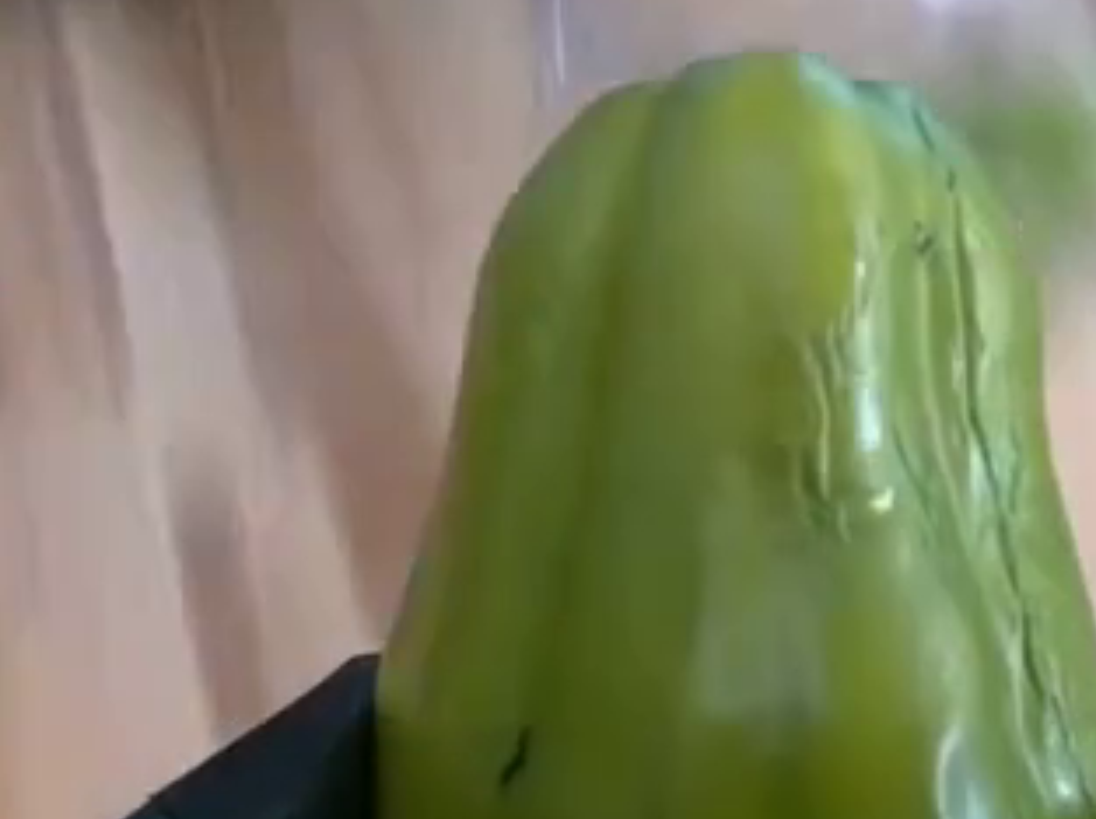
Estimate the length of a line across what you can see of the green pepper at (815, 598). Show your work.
Actual size ≈ 5.0 cm
Edges: (404, 598), (1087, 598)
Size in pixels = 1087 - 404 = 683 px
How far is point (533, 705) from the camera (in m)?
0.07
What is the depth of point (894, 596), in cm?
7.1
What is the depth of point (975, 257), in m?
0.08
